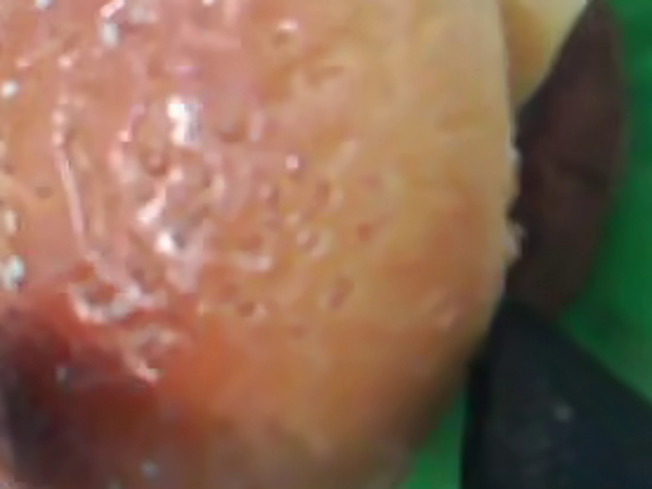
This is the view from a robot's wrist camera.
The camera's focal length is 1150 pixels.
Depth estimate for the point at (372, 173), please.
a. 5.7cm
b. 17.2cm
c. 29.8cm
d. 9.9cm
d
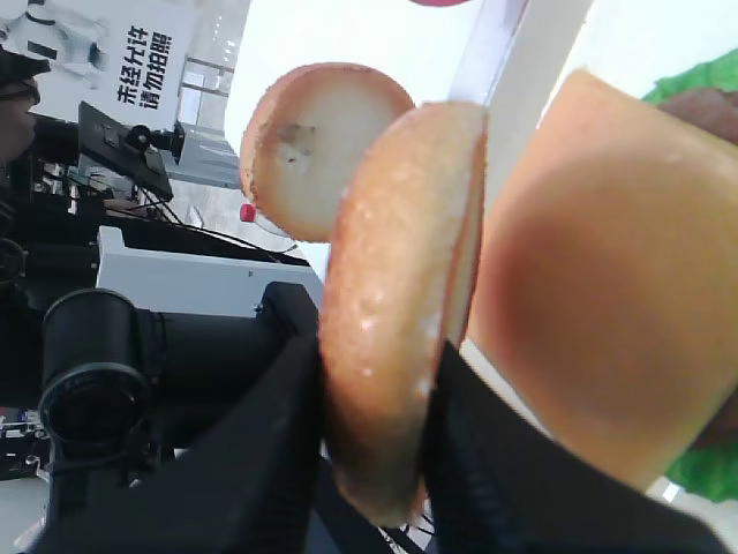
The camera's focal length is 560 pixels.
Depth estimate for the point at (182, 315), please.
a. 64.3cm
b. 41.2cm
b
